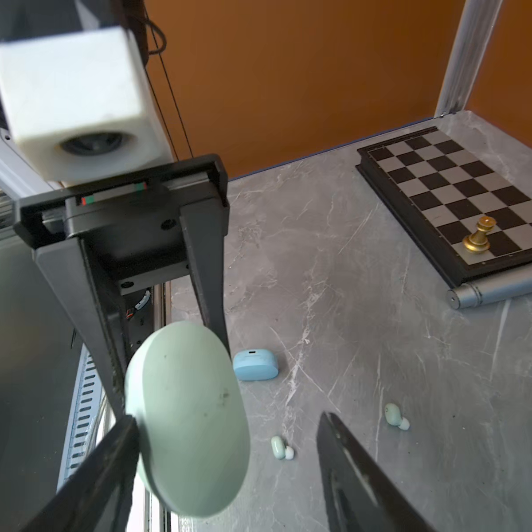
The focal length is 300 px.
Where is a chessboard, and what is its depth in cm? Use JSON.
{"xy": [437, 187], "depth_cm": 48.9}
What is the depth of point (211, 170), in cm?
15.3
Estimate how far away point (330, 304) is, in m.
0.445
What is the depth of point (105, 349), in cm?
12.5
